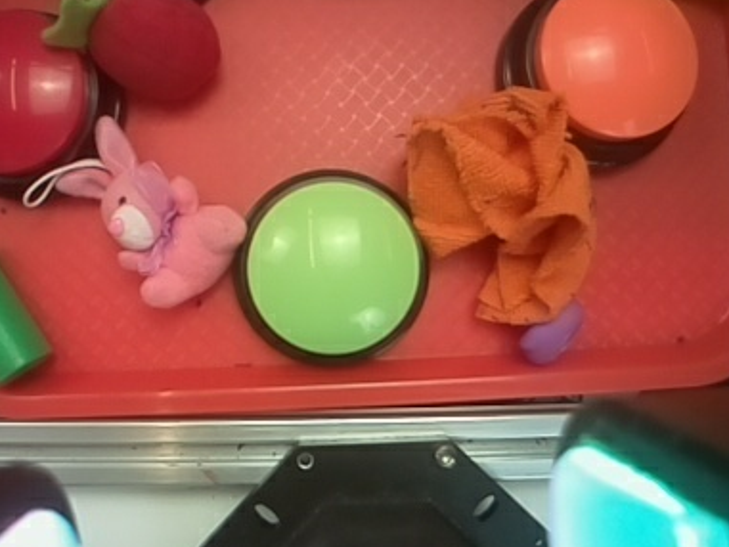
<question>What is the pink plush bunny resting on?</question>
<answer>The bunny is lying on the red tray.</answer>
<question>Camera distance of the green button at x=331, y=262?</question>
<answer>10.1 in</answer>
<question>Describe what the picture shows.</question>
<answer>A robot gripper is over the edge of a red tray holding round push buttons, a pink plush bunny, a crumpled orange cloth and a few other small objects.</answer>
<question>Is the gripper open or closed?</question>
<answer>It looks open.</answer>
<question>What depth would a depth sensor at the camera report for the orange button at x=618, y=56?</question>
<answer>10.5 in</answer>
